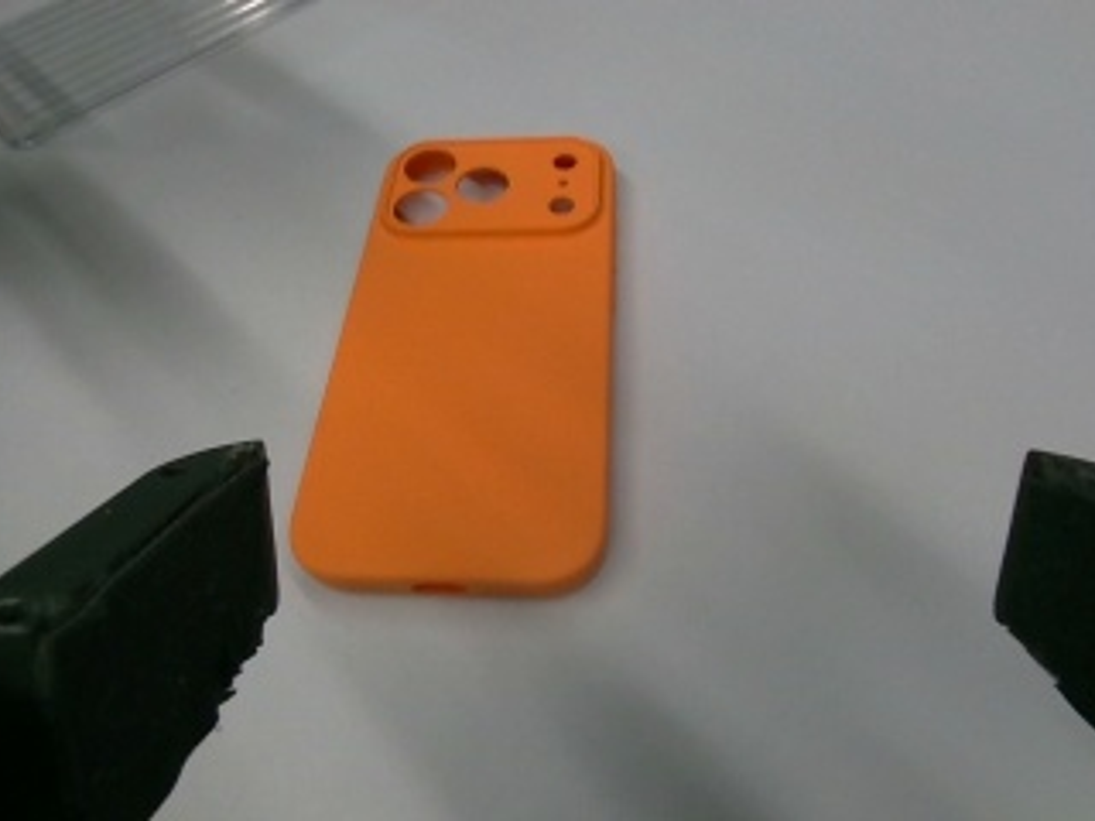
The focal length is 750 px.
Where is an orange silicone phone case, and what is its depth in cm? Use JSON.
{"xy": [453, 487], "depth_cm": 17.5}
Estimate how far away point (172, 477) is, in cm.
7.7
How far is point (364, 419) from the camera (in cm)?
18.8
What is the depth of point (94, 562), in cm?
6.2
